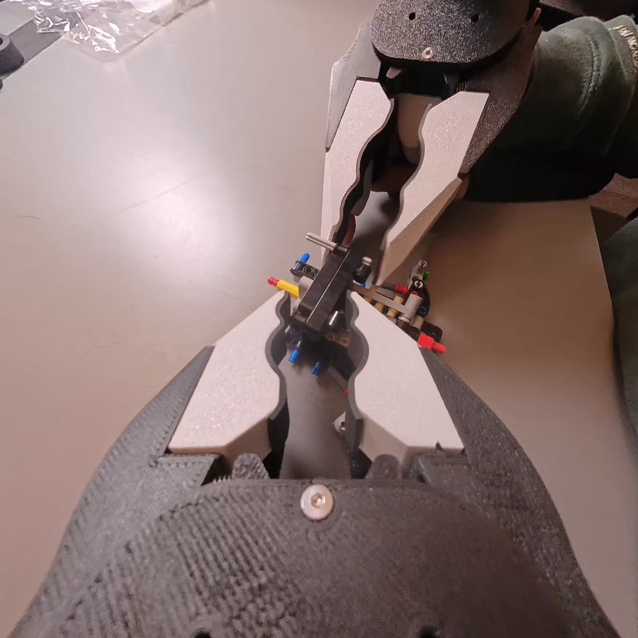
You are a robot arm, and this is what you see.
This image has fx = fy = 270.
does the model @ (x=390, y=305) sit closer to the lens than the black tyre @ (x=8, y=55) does yes
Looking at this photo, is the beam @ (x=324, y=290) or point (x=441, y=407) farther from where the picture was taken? Comparing how far the beam @ (x=324, y=290) and point (x=441, y=407) are from the camera, the farther is the beam @ (x=324, y=290).
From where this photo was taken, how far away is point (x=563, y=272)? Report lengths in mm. Point (x=563, y=272) is at a depth of 214mm.
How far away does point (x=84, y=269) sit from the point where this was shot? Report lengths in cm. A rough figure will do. Measured from the camera, point (x=84, y=269) is 18cm away.
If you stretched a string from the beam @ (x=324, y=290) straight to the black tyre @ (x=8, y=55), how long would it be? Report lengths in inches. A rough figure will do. In the real scene, the beam @ (x=324, y=290) and the black tyre @ (x=8, y=55) are separated by 16in, point to point.
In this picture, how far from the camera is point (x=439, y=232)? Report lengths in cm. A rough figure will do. Seen from the camera, point (x=439, y=232) lies at a depth of 22cm.
